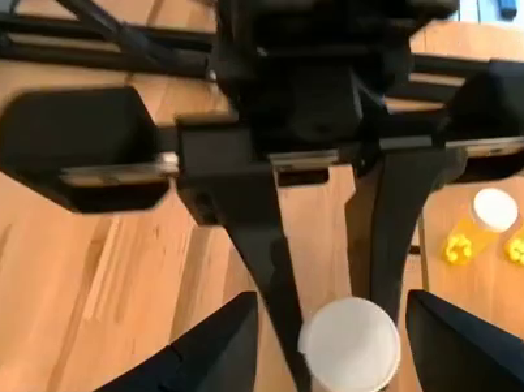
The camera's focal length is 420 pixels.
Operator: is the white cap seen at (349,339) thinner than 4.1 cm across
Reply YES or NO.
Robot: YES
